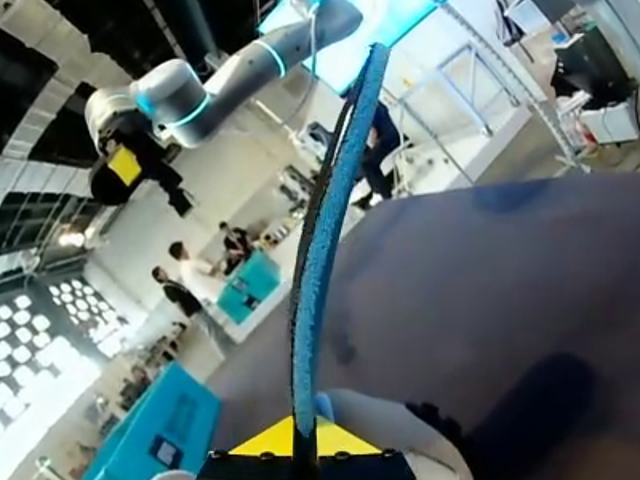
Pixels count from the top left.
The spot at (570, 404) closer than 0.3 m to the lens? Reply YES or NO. YES.
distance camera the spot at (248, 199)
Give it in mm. Its depth is about 6257 mm.
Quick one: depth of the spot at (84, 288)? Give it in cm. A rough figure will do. Maybe 651 cm.
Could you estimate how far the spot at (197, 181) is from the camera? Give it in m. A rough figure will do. 6.46 m, roughly.
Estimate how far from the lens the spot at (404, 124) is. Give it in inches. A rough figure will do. Somewhere near 161 in.
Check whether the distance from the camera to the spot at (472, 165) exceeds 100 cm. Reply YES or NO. YES.
